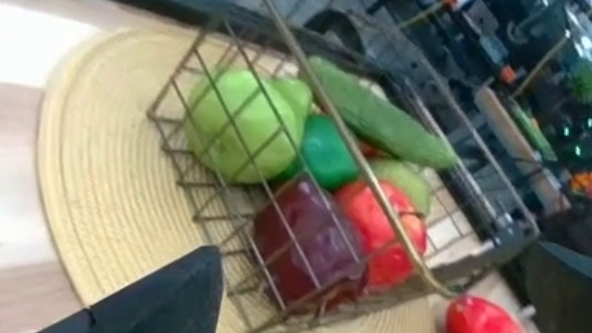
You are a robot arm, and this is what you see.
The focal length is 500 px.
1. How far back from the lens is point [79, 34]?
approximately 0.322 m
2. Guess how far point [43, 51] is from the lens.
approximately 0.293 m
3. Quick one: point [589, 306] nearer the lens than point [507, 102]?
yes
4. depth check: point [506, 236] vs point [241, 76], which is farther
point [506, 236]
